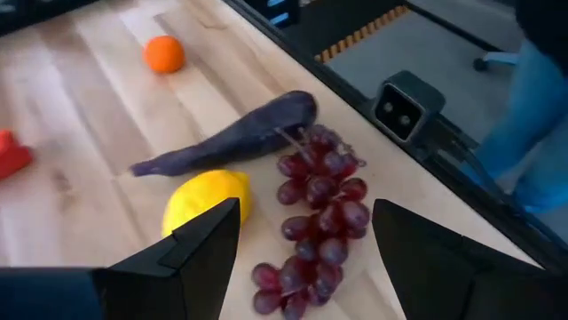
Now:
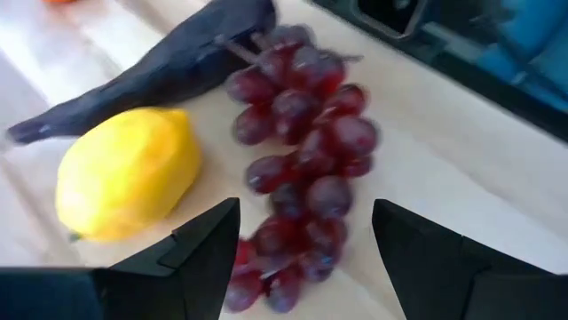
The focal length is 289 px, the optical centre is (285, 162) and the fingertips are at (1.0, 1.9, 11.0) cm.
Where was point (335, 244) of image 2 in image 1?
[333, 281]
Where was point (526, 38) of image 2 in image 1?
[486, 162]
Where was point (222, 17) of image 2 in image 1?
[280, 113]
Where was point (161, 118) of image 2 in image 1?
[233, 179]
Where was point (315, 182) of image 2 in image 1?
[326, 240]
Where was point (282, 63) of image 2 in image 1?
[316, 156]
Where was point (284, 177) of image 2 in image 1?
[306, 233]
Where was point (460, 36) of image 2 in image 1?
[443, 150]
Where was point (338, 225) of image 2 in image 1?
[336, 269]
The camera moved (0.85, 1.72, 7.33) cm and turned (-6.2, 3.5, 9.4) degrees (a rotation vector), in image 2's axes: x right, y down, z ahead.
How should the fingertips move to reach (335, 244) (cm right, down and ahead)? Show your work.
In image 1: (333, 281)
Lens distortion: small
Without the rotation = (333, 281) rotated by (6.2, -3.5, -9.4) degrees = (329, 238)
Shift in x = 329 - 335 = -6 px, too small to triangulate
Depth by eye ≈ 11.1 cm
Right of the camera = (x - centre x) × depth / focal length = (335 - 285) × 11.1 / 289 = 1.9 cm
Down from the camera = (y - centre y) × depth / focal length = (244 - 162) × 11.1 / 289 = 3.1 cm
Offset = (right, down, depth) - fingertips = (1.9, 3.1, 11.1) - (1.0, 1.9, 11.0) = (0.9, 1.2, 0.1) cm
Is that point where the fingertips would close? maybe
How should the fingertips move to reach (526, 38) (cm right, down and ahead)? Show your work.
In image 1: (486, 162)
Lens distortion: small
Without the rotation = (486, 162) rotated by (6.2, -3.5, -9.4) degrees = (458, 101)
Shift in x = 458 - 526 = -68 px
Pixels from centre = 458 - 285 = 173 px
Depth = (focal length × move right - pixels from centre × move ahead) / shift = (289 × 0.85 - 173 × 7.33) / (-68) = (245.65 - 1268.09) / (-68) = -1022.44 / (-68) = 15.0 cm
Right of the camera ≈ 12.7 cm
Down from the camera ≈ -6.5 cm
Offset = (right, down, depth) - fingertips = (12.7, -6.5, 15.0) - (1.0, 1.9, 11.0) = (11.7, -8.4, 4.0) cm
Is that point where the fingertips would close? no
